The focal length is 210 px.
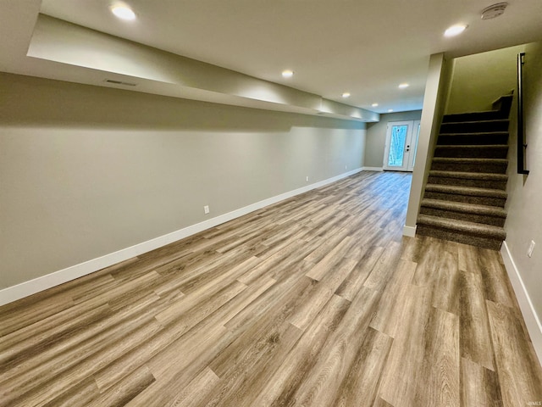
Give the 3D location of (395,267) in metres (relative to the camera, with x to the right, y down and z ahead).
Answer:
(1.40, 0.72, 2.42)

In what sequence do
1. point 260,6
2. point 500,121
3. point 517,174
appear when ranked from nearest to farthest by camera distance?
1. point 260,6
2. point 517,174
3. point 500,121

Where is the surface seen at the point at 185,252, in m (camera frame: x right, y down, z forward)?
(-1.12, 0.64, 2.83)

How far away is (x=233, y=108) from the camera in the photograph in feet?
11.9

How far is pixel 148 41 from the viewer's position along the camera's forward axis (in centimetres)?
205

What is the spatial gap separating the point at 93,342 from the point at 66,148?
1.79m

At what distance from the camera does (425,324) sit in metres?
1.67

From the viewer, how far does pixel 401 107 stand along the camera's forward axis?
6.66m

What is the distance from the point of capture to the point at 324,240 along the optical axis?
10.2ft

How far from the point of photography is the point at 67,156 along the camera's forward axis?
6.95 ft

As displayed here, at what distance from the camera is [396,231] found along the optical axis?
3357 millimetres

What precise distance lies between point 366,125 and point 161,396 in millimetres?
9897

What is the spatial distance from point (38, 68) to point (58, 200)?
1.16 m

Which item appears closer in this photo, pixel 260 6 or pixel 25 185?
pixel 260 6

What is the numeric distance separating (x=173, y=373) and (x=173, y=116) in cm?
277

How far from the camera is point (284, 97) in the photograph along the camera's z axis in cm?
380

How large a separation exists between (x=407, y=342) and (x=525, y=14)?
273 centimetres

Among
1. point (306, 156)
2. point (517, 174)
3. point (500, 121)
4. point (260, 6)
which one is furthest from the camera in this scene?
point (306, 156)

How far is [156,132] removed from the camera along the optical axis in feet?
8.91

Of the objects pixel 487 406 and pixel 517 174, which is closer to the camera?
pixel 487 406

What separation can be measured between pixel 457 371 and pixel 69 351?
8.49 ft

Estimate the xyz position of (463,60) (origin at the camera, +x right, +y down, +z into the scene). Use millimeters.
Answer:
(4298, -3183, 4770)

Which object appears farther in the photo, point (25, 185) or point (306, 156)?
point (306, 156)
